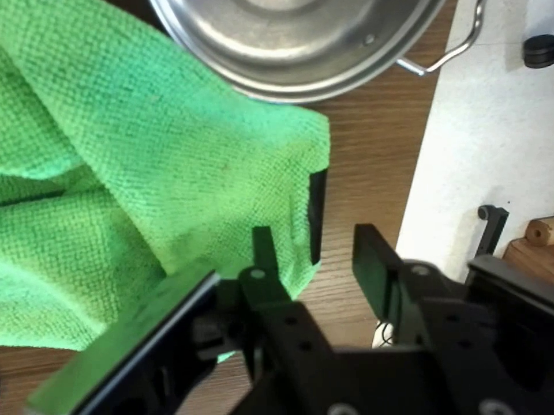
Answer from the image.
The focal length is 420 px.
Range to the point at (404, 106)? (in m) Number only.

0.189

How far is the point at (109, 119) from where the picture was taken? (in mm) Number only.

131

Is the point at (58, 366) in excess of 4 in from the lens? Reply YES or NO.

YES

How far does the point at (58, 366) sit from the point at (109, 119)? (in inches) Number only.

6.2

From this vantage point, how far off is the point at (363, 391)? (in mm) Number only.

81

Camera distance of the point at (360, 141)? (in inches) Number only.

7.6

